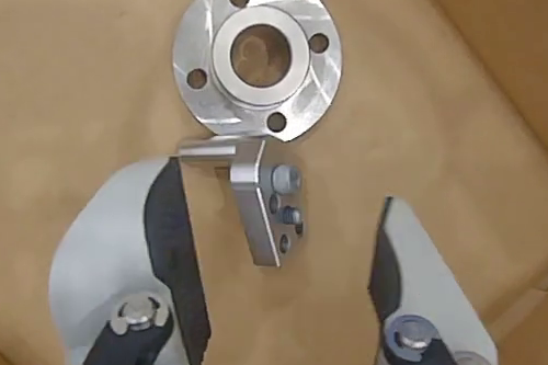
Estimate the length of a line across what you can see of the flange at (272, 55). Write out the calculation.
Actual size: about 5.4 cm
Edges: (173, 48), (340, 60)
Size in the image = sqrt((340 - 173)^2 + (60 - 48)^2) = 167 px
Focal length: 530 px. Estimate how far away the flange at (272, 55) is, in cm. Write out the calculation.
Distance = focal length * actual size / size in the image = 530 * 5.4 / 167 = 17.1 cm
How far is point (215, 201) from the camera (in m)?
0.181
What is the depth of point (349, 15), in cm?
17.1
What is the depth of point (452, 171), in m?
0.185
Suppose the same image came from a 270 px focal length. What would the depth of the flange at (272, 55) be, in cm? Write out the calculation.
Distance = focal length * actual size / size in the image = 270 * 5.4 / 167 = 8.7 cm
